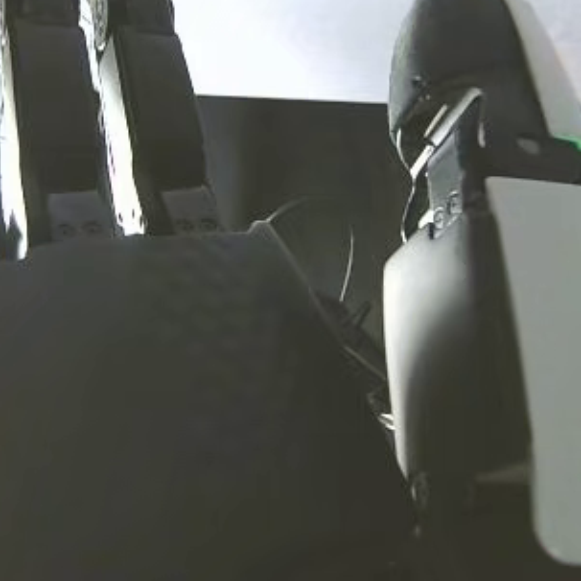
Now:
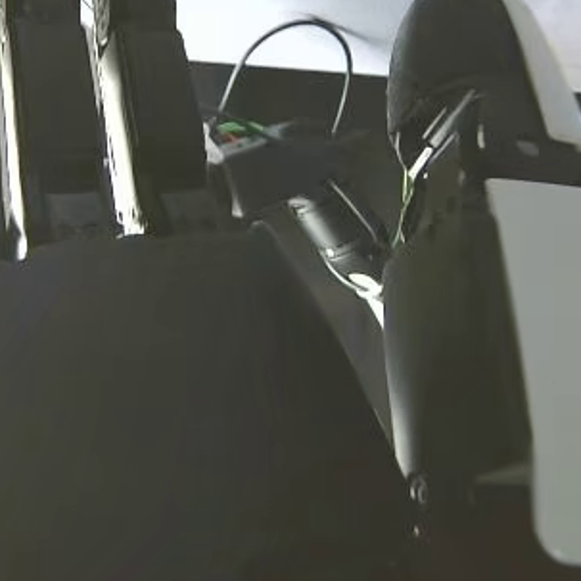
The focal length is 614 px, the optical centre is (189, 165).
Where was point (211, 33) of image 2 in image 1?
[222, 71]
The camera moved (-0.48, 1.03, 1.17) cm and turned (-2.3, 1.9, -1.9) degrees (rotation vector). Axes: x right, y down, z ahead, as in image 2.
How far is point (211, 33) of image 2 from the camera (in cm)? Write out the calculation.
Same point in image 1: (222, 71)
Lens distortion: small
Corrected for the turn = (222, 71) rotated by (2.3, -1.9, 1.9) degrees = (205, 47)
Disparity in y = 47 − 33 = 14 px
Pixels from centre = 47 − 165 = -118 px
Depth = (focal length × move down − pixels from centre × move ahead) / disparity = (614 × 1.03 − (-118) × 1.17) / 14 = (632.42 − (-138.06)) / 14 = 770.48 / 14 = 55.0 cm
